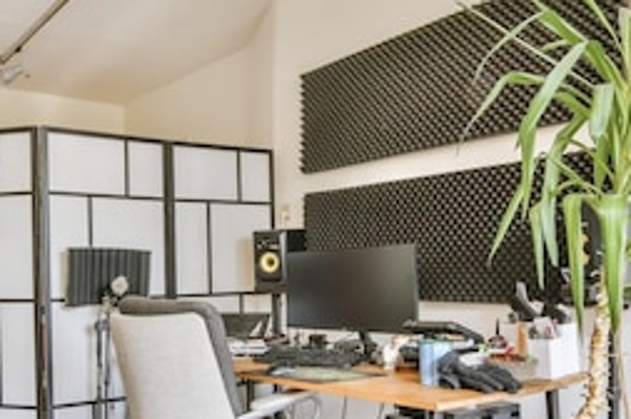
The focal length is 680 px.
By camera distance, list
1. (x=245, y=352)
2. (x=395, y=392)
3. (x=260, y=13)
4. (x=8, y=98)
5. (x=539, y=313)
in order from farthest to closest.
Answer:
(x=8, y=98), (x=260, y=13), (x=245, y=352), (x=539, y=313), (x=395, y=392)

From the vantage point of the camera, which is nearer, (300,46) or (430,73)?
(430,73)

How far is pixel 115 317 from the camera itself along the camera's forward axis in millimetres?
2495

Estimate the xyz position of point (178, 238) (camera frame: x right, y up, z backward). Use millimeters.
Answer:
(-840, -188, -4020)

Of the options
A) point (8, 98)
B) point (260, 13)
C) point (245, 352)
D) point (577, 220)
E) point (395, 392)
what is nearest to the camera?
point (577, 220)

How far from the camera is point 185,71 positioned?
5.82 metres

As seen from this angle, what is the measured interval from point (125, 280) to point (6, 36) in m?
2.49

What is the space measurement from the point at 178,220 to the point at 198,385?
187 cm

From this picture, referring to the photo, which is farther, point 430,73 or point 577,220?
point 430,73

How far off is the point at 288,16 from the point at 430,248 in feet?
6.08

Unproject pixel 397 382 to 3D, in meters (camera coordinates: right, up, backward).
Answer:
(0.27, -0.60, -2.29)

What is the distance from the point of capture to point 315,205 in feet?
13.1

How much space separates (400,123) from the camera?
3532 millimetres

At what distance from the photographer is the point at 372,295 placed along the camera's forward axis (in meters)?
2.91

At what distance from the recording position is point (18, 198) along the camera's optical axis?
11.6 feet

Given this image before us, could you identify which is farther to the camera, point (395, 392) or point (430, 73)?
point (430, 73)

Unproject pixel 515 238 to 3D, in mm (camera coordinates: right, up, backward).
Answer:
(832, -141, -2969)

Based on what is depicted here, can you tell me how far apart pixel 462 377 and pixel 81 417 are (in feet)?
7.53

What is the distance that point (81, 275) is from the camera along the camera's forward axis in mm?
3474

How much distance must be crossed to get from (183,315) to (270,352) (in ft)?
2.58

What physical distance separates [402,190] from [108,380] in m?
1.88

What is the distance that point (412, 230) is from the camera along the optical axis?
3.43 m

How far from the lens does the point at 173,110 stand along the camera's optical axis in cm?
605
